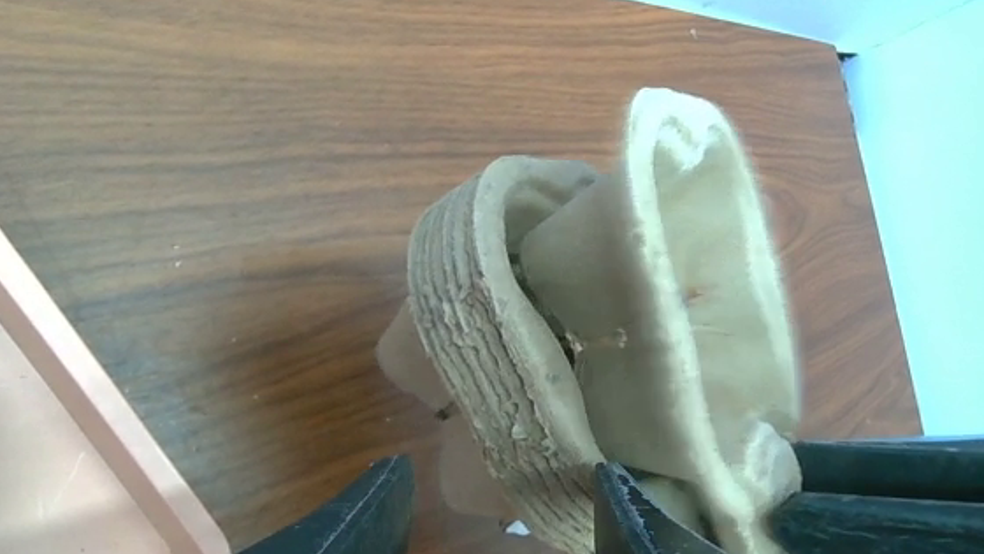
Would the tool's pointing direction hit within 2 cm of the pulp carrier at (668, 340)?
Answer: no
How far must the jaws travel forward to reach the level of the pulp carrier at (668, 340) in centimeters?
Answer: approx. 1.6 cm
